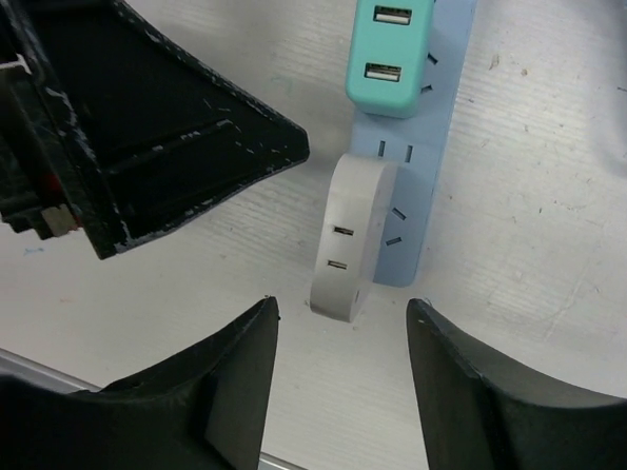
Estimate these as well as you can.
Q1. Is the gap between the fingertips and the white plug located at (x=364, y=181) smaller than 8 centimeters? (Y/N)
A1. Y

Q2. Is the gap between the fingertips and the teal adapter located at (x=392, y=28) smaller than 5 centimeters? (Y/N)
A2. N

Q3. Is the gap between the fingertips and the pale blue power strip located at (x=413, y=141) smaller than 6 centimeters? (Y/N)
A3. N

